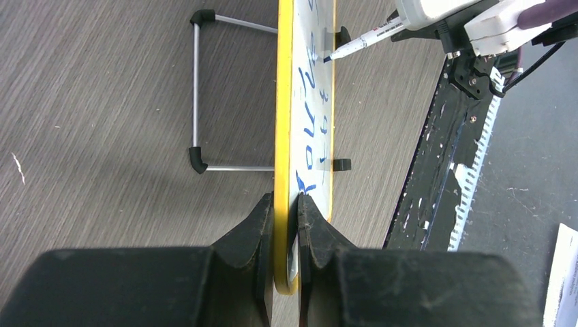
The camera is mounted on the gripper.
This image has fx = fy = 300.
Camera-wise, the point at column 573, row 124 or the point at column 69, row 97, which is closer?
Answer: the point at column 69, row 97
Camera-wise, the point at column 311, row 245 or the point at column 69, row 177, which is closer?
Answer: the point at column 311, row 245
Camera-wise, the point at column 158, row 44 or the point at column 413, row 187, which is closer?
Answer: the point at column 158, row 44
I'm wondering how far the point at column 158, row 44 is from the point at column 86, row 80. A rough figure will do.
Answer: around 7 centimeters
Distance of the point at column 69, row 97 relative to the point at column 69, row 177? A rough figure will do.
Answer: around 7 centimeters
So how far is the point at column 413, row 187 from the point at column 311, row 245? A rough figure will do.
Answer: around 35 centimeters
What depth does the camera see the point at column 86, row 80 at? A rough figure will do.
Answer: around 25 centimeters
